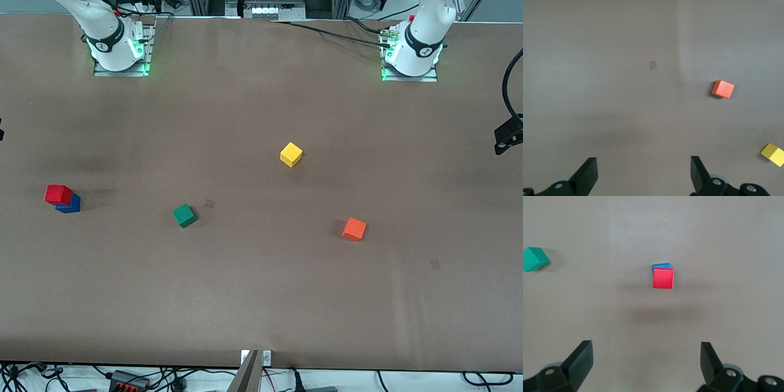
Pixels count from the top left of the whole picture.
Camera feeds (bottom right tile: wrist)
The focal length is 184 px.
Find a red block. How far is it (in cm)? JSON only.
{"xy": [663, 278], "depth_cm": 44.9}
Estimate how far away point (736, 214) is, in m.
0.530
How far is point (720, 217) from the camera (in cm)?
53.0
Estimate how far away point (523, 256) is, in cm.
47.9
